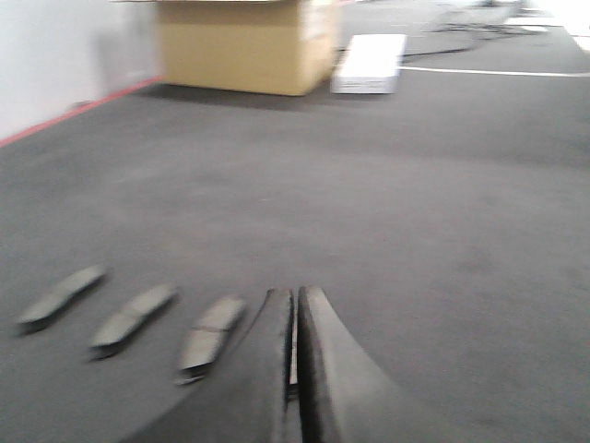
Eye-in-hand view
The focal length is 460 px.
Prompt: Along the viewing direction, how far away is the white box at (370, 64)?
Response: About 127.9 centimetres

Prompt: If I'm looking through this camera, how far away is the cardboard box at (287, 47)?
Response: About 115.6 centimetres

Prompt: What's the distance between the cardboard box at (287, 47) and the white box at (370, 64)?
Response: About 26.0 centimetres

